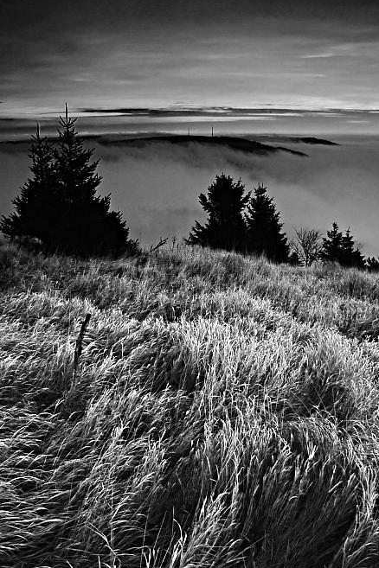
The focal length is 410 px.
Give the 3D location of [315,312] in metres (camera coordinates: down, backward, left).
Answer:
(0.41, -5.96, -1.81)

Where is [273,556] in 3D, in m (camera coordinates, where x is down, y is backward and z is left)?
(1.16, -1.78, -0.36)

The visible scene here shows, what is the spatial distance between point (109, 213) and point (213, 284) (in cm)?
1150

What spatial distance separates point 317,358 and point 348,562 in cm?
204

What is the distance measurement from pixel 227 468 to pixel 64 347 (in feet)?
5.57

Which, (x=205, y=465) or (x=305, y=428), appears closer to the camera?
(x=205, y=465)

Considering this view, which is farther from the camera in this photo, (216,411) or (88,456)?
(216,411)

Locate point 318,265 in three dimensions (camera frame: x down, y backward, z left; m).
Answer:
(-0.53, -11.95, -3.73)

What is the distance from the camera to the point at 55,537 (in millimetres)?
1719

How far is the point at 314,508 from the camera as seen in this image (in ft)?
6.58

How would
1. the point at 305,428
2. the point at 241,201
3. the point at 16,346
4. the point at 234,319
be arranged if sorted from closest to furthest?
the point at 305,428
the point at 16,346
the point at 234,319
the point at 241,201

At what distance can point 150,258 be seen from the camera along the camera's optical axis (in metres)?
9.22

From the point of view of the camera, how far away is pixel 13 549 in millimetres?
1621

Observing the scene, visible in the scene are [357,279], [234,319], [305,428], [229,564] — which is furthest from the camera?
[357,279]

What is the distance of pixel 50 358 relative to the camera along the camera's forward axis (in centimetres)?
319

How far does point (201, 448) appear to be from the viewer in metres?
2.27

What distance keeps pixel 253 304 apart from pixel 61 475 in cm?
397

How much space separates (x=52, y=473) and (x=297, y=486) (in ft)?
4.09

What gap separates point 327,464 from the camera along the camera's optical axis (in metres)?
2.31

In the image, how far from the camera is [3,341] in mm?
3138

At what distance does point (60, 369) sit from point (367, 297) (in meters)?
6.52

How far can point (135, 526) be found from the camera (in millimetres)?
1783
